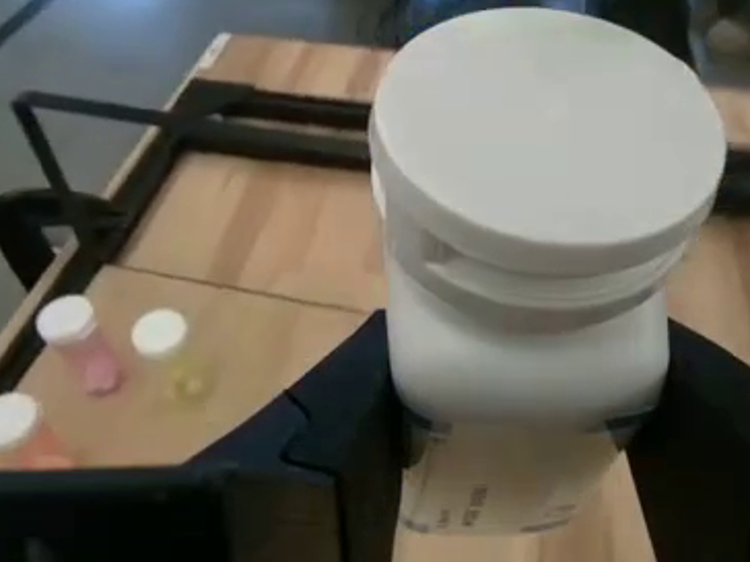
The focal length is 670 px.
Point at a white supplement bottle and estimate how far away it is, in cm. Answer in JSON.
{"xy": [549, 134], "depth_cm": 6.9}
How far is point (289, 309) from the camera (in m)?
0.419
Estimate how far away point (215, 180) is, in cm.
56.6
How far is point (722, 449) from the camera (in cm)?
6.6
